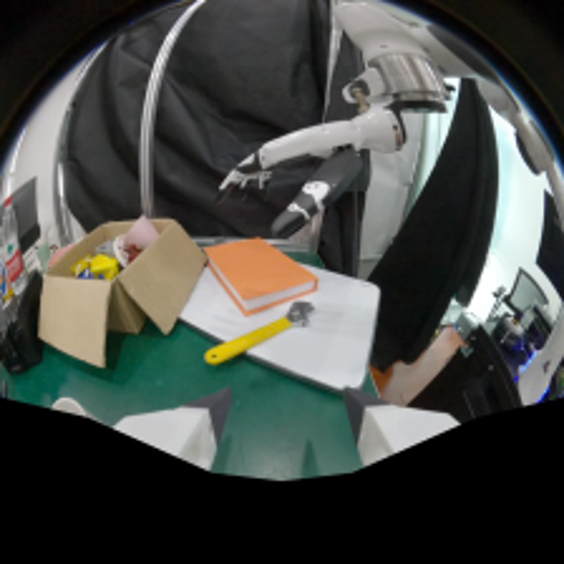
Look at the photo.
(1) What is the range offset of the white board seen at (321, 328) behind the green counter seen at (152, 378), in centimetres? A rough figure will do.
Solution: 9 cm
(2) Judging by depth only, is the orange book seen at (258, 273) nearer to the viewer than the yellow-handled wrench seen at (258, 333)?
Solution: no
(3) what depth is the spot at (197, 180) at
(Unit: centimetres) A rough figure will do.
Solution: 52 cm
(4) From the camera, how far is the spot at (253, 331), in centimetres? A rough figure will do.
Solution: 32 cm
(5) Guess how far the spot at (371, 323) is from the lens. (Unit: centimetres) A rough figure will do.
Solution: 37 cm
